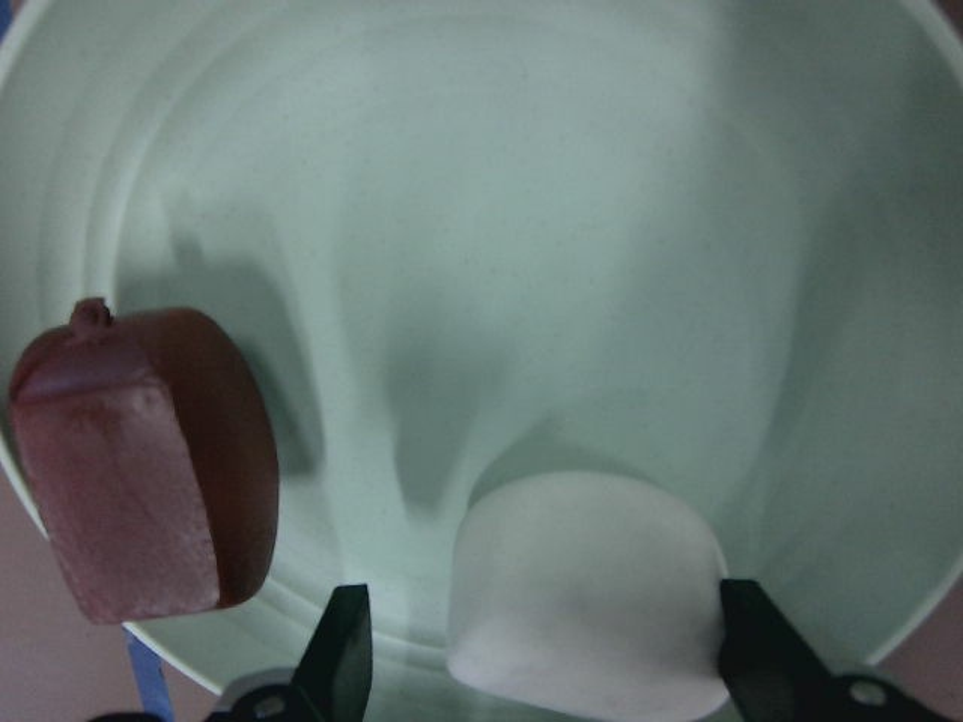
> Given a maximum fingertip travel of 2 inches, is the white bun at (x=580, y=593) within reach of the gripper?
Yes
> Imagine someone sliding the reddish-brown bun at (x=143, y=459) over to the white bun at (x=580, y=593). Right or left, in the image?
Right
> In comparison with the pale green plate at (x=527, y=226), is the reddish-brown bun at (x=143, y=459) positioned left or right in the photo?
Left
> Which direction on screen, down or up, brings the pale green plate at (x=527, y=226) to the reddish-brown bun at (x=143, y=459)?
Down
